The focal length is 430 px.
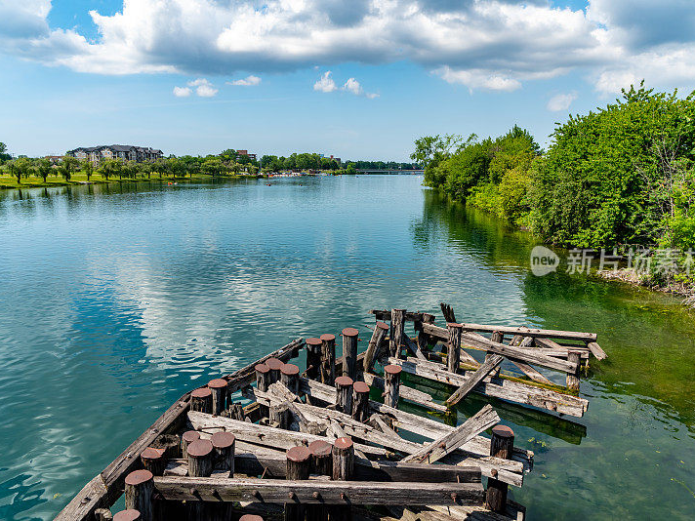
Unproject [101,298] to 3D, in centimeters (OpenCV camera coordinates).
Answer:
(-1516, 232, 2682)

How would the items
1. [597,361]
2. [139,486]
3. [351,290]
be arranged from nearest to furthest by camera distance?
[139,486], [597,361], [351,290]

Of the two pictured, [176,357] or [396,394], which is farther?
[176,357]

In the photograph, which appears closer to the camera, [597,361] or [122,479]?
[122,479]

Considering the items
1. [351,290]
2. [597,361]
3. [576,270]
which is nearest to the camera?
[597,361]

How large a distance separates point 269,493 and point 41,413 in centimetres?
1193

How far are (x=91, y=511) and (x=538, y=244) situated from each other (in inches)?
1865

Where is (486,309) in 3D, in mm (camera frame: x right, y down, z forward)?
(8214, 2913, 25191)

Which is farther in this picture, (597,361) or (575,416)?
(597,361)

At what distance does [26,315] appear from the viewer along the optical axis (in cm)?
2382

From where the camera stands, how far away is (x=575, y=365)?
1450 cm

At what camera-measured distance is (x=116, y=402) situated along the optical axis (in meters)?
15.5

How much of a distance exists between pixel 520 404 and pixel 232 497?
11.6 meters

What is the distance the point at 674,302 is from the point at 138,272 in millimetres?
37152

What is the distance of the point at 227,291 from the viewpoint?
2848cm

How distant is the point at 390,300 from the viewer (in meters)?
26.2

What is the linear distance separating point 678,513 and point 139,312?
2433cm

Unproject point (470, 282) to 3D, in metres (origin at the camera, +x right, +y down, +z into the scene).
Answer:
(9.01, 1.62, 31.40)

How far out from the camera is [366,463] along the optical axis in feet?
26.8

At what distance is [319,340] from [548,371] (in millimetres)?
10252

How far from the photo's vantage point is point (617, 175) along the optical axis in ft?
111

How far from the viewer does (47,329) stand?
71.8 ft

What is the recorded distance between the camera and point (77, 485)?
11.4 meters
